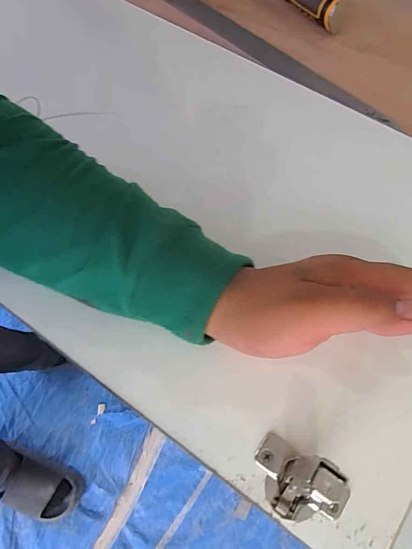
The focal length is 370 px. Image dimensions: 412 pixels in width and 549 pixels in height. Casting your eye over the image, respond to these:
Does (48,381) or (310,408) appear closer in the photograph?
(310,408)

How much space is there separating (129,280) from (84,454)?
923mm

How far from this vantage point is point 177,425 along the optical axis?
256 millimetres

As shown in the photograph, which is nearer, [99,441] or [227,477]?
[227,477]

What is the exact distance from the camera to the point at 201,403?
0.260 metres

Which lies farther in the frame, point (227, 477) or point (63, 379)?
point (63, 379)

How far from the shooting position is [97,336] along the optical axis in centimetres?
28.8

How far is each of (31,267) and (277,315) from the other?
6.84 inches

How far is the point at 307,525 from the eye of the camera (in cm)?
22.4

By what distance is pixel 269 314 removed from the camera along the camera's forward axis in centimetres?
19.6

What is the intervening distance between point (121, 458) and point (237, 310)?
920mm

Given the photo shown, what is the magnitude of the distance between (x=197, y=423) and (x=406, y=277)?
0.543 ft

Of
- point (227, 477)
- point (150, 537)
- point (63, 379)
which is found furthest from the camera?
point (63, 379)

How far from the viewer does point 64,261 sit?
252 millimetres

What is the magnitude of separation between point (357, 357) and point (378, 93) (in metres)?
0.293

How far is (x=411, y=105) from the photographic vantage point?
1.203 feet

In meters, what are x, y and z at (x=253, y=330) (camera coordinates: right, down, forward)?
(0.028, 0.031, 0.203)

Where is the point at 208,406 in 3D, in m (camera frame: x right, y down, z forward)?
(0.005, 0.091, 0.259)

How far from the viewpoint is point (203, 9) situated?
448 mm

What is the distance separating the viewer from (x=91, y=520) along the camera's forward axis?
3.064ft

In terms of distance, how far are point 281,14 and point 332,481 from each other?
47.7 cm

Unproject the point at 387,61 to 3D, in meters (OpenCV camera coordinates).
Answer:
(0.207, -0.241, 0.389)

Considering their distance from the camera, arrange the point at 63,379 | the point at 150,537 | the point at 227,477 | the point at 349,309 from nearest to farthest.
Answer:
the point at 349,309 → the point at 227,477 → the point at 150,537 → the point at 63,379
